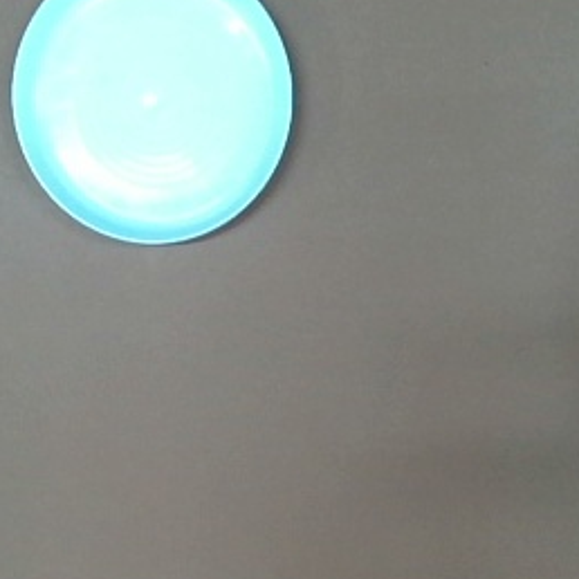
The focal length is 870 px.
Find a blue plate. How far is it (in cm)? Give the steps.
Position in the image: (153, 99)
Edges: (12, 96), (290, 96)
Size in the image = 290 - 12 = 278 px
True size: about 18.5 cm
Depth = focal length * true size / size in the image = 870 * 18.5 / 278 = 57.9 cm
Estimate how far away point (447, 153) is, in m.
0.582
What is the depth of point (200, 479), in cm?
63.4
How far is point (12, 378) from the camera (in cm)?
62.6
